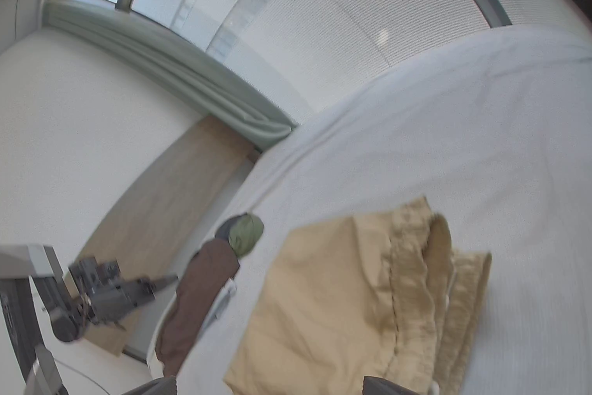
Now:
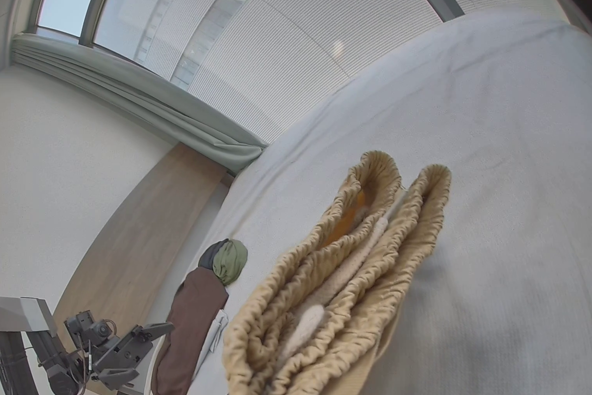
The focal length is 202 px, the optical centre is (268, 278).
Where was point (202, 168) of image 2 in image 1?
[229, 141]
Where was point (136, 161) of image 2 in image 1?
[164, 128]
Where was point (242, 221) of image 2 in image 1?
[262, 197]
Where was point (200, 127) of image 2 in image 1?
[231, 101]
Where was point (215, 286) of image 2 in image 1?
[229, 257]
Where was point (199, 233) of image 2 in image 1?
[220, 204]
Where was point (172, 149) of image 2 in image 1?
[202, 119]
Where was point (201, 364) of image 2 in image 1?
[205, 329]
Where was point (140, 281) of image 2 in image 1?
[157, 246]
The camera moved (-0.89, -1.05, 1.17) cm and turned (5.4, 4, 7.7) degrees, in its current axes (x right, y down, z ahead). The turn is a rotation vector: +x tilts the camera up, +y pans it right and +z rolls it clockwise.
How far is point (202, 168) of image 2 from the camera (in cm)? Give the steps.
Same point in image 1: (229, 141)
Lens distortion: too large to triangulate
Depth ≈ 119.0 cm
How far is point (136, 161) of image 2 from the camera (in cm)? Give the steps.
Same point in image 1: (164, 128)
Lens distortion: too large to triangulate
Depth ≈ 97.5 cm
